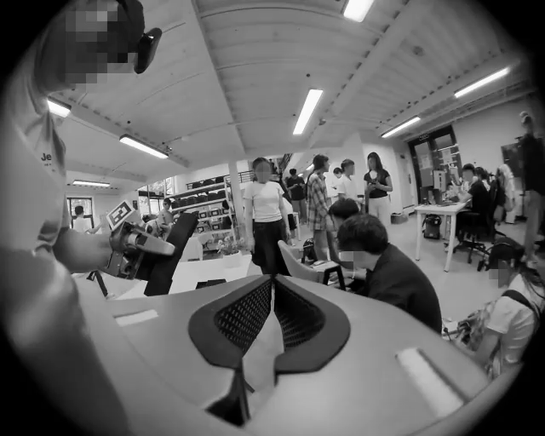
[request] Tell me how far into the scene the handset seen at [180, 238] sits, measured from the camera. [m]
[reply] 0.23 meters
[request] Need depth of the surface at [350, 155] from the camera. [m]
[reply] 3.49 meters
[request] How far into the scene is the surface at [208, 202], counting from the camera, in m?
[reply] 3.40 meters
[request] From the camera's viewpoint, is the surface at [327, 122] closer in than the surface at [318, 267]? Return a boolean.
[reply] false
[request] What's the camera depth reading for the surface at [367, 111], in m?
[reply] 2.09 meters
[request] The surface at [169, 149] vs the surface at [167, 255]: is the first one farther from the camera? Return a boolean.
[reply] true
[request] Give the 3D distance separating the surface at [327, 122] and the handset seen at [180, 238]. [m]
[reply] 3.41 meters
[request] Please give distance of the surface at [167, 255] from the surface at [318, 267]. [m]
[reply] 1.15 meters
